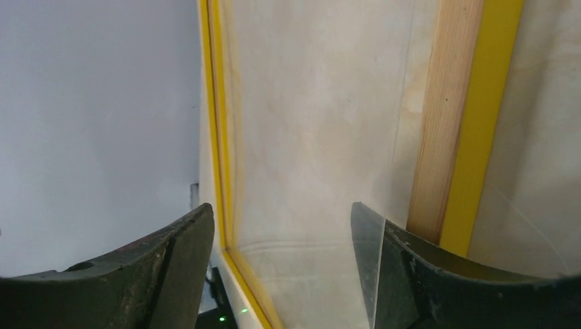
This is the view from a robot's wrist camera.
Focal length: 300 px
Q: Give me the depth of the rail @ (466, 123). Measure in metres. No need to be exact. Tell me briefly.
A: 0.09 meters.
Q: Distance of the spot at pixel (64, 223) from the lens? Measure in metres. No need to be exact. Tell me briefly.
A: About 0.60 meters.
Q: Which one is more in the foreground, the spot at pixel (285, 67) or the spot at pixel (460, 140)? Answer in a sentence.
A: It's the spot at pixel (460, 140).
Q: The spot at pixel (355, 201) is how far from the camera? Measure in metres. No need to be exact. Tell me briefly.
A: 0.17 meters or so.
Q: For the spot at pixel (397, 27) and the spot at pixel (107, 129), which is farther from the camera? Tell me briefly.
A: The spot at pixel (107, 129), by depth.
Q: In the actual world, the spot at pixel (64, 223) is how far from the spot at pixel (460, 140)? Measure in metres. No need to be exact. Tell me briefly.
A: Close to 0.74 meters.
